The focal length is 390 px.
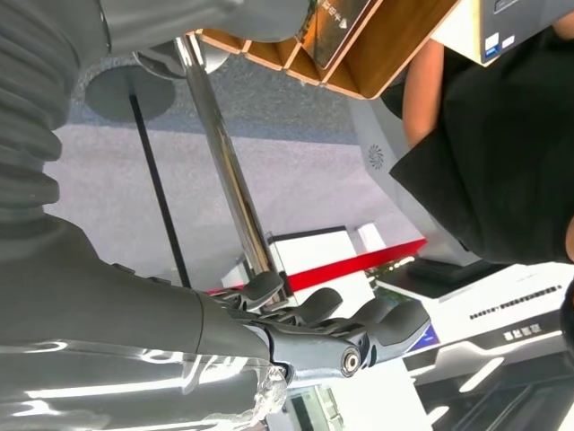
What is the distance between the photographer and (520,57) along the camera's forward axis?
2.212ft

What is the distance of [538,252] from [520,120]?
0.239 metres

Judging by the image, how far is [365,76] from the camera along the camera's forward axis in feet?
0.803

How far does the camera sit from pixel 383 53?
0.754 ft

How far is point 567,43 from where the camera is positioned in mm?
645

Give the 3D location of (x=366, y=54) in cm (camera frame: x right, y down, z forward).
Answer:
(5.0, -10.2, 24.2)

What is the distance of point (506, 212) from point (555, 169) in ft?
0.350

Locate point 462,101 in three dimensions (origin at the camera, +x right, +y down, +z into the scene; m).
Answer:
(0.340, -0.222, 0.723)

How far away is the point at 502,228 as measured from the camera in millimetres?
678

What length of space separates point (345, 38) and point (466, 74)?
635 millimetres

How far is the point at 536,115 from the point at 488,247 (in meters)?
0.255

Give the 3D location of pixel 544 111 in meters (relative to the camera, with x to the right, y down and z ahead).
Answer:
(0.451, -0.182, 0.637)

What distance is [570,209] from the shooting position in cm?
60.0

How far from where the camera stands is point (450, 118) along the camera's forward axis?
0.744m

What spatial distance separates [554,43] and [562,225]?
13.13 inches

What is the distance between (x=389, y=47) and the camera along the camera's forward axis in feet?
0.737

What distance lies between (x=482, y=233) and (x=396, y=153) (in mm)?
480

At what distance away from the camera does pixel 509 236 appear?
2.212 ft
